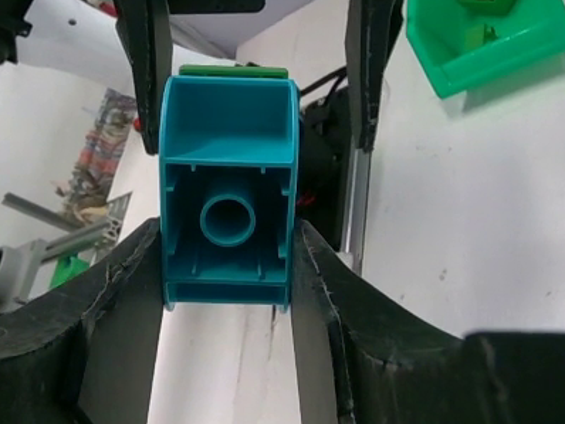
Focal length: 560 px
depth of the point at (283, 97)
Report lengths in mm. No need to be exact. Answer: around 138mm
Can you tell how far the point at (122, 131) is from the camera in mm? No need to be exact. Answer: around 2276mm
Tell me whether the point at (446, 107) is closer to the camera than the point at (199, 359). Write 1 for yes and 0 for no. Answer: 1
